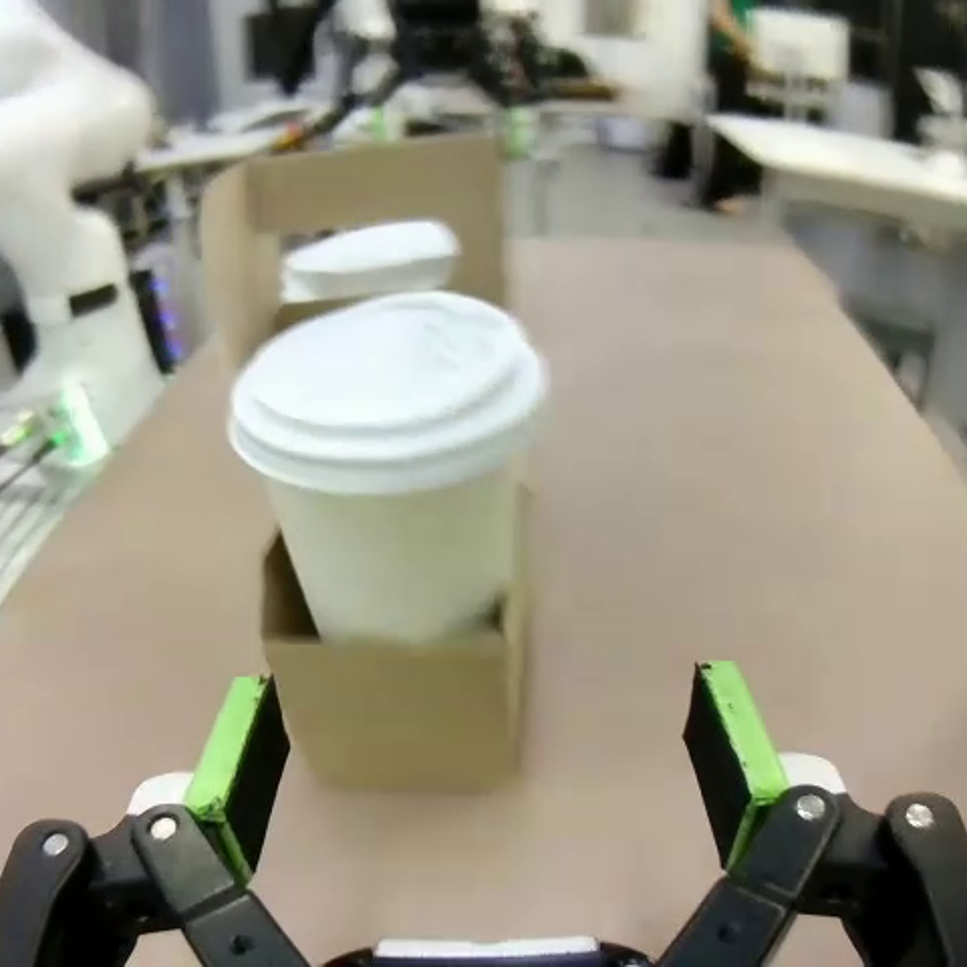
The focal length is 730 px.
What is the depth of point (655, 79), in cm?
494.5
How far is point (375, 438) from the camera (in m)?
0.177
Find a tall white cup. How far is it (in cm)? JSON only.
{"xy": [383, 418], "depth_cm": 17.6}
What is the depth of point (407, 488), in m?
0.179
